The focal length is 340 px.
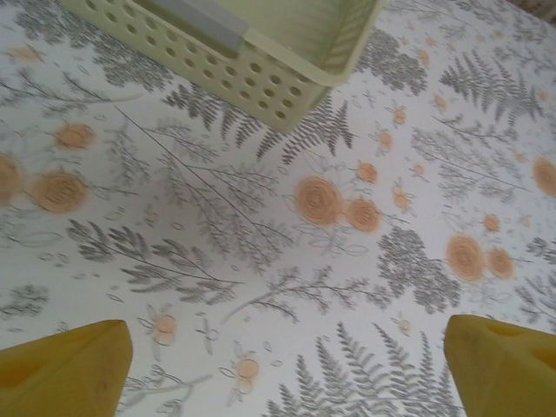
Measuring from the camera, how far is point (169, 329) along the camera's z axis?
0.668 ft

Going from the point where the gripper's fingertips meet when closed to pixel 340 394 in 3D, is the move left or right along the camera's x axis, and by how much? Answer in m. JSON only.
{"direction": "right", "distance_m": 0.038}

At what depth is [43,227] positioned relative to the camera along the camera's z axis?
0.648 feet

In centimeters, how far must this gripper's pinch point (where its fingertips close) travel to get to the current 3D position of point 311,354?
14.9

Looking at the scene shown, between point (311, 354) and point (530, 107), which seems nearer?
point (311, 354)

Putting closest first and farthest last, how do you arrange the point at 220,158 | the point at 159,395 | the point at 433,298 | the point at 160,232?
the point at 159,395
the point at 160,232
the point at 220,158
the point at 433,298

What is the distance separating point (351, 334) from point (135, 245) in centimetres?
15.9

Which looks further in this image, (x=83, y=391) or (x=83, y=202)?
(x=83, y=202)

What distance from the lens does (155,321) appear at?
0.664 ft

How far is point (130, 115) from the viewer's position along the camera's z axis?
0.236m

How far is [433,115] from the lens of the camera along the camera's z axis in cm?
34.1

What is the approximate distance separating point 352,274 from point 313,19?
0.790ft

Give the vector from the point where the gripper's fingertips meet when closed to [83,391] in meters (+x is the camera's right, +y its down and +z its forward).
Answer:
(-0.046, 0.006, -0.019)

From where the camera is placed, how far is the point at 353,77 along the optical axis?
0.320 metres

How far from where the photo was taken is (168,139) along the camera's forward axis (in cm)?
24.0

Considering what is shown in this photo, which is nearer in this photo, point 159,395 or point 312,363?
point 159,395

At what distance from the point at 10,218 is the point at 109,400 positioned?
0.162 metres

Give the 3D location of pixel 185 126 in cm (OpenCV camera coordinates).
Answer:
(-7.0, -6.1, 24.7)

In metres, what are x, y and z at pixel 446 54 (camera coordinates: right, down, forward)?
(0.188, -0.176, 0.381)

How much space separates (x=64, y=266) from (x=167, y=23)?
0.157 metres

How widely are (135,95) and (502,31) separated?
0.464 metres

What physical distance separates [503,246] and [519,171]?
0.321ft

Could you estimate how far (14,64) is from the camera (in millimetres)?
220

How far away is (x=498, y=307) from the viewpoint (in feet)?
0.962

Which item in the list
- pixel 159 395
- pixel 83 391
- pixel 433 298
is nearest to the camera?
pixel 83 391

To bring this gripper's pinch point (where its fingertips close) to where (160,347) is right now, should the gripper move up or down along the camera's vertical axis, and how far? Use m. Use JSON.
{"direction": "down", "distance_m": 0.047}

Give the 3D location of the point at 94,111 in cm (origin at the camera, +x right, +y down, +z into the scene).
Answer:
(-12.7, -6.6, 22.9)
